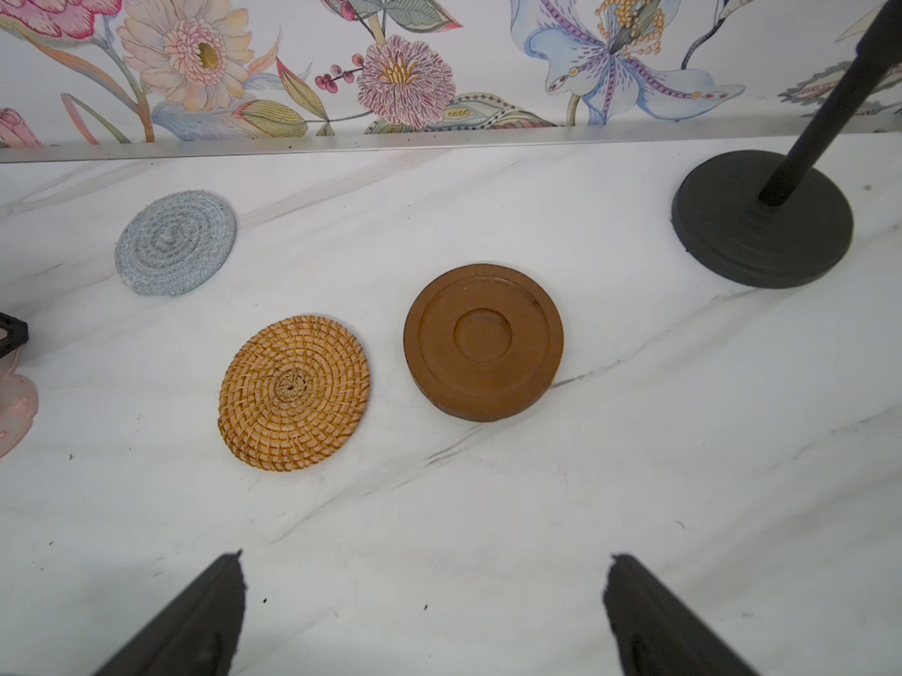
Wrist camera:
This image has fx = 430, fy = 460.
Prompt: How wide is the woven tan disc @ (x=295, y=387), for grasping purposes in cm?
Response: 10.7 centimetres

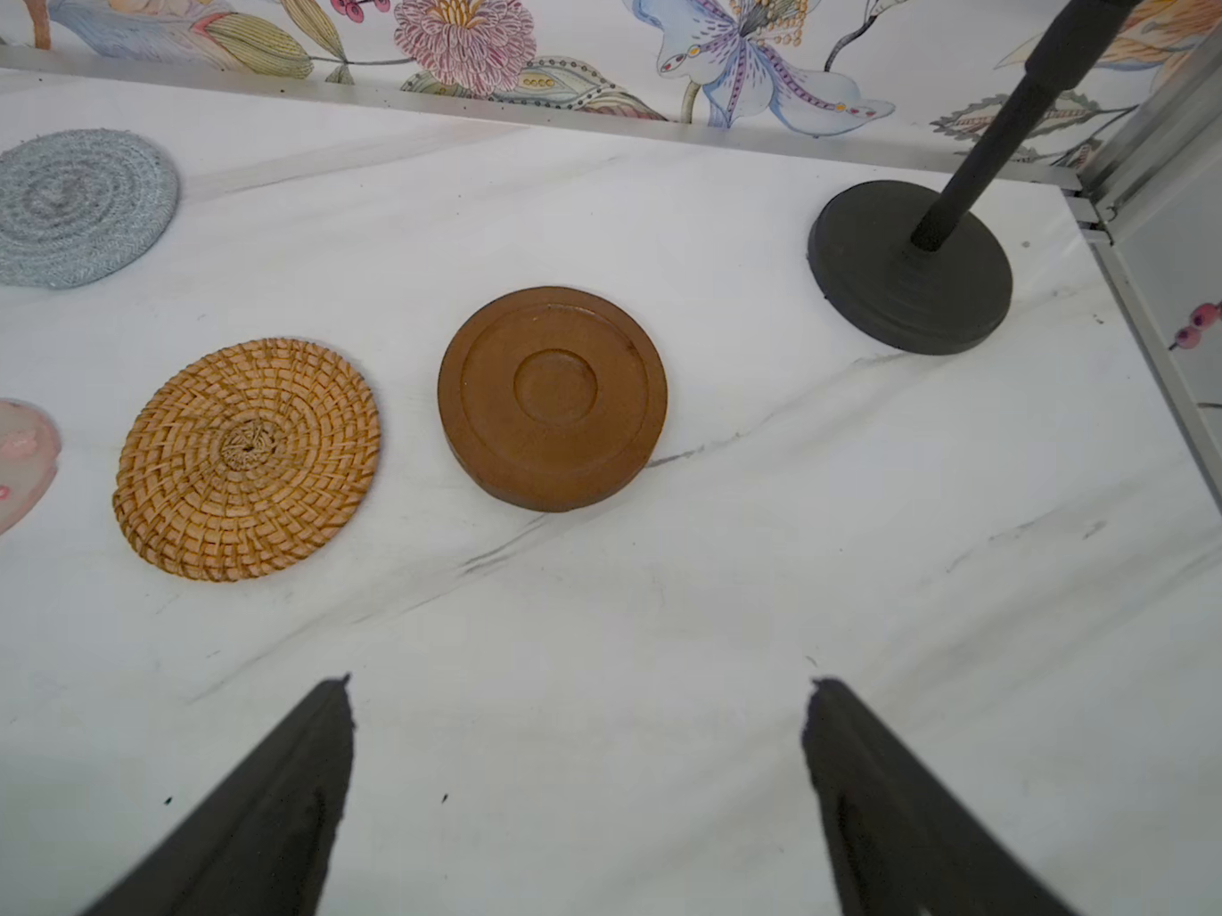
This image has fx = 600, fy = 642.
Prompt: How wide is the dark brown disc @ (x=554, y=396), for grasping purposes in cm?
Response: 10.7 centimetres

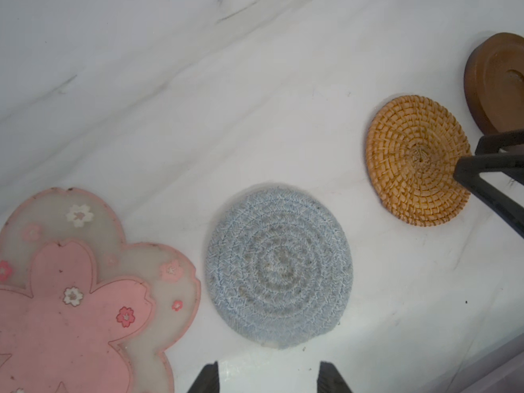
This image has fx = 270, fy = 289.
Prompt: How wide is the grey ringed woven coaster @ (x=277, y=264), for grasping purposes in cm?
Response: 10.5 centimetres

